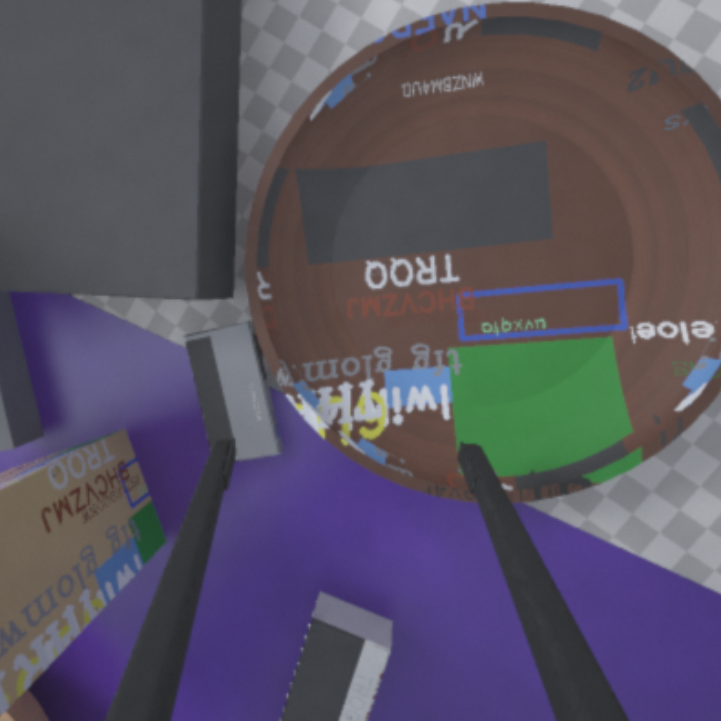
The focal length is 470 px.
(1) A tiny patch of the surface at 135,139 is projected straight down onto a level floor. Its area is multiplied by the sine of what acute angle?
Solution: about 90°
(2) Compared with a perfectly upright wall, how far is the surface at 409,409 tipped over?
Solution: about 65°
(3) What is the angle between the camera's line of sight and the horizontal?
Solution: about 79°
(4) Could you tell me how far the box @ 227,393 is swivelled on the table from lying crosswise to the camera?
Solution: about 78°
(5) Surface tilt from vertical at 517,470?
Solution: about 48°
